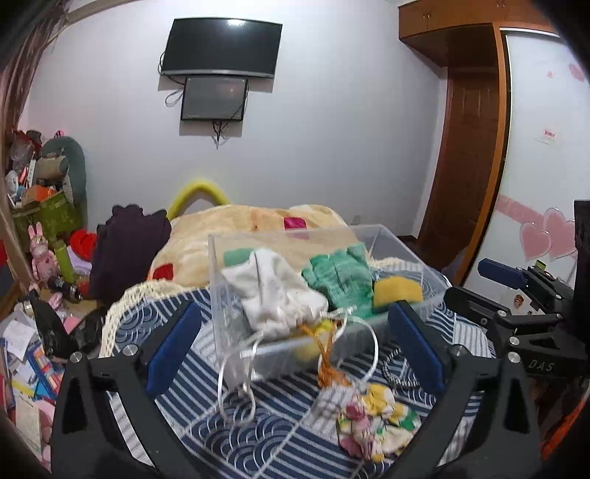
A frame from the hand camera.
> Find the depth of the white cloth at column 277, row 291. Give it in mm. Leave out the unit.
179
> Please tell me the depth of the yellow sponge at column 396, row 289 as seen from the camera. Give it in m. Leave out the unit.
0.197
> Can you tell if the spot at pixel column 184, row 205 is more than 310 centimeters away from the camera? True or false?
false
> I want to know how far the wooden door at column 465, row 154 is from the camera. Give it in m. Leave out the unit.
1.542
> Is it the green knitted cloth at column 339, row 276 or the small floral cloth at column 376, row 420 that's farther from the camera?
green knitted cloth
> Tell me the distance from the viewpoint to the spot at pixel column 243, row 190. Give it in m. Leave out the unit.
1.514
